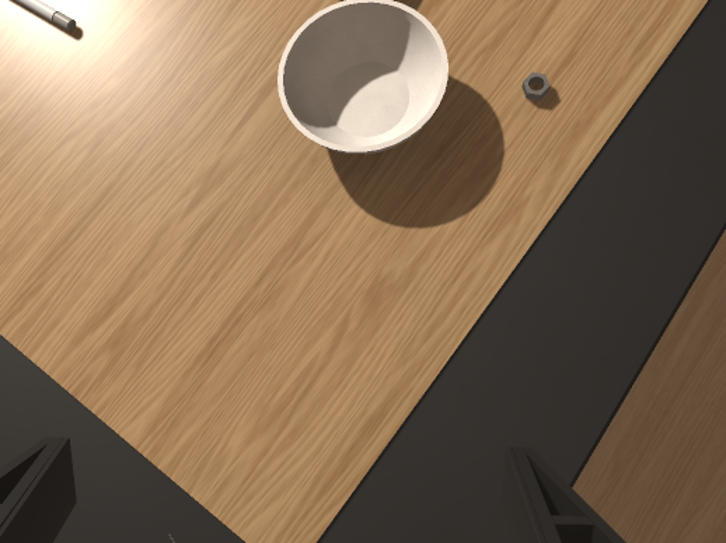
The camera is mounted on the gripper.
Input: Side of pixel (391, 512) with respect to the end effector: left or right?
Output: right
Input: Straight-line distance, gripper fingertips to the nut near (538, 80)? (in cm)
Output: 35.1 centimeters
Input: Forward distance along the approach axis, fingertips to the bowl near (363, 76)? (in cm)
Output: 34.6 centimeters
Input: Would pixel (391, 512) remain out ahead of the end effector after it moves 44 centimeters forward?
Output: no
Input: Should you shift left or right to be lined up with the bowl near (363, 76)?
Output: right
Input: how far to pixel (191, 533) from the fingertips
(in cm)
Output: 29.3 centimeters
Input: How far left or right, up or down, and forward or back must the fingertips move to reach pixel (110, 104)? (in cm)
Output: 13.8 centimeters left, 2.4 centimeters up, 36.3 centimeters forward
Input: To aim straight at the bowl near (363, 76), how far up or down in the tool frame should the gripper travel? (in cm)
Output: 4.2 centimeters up
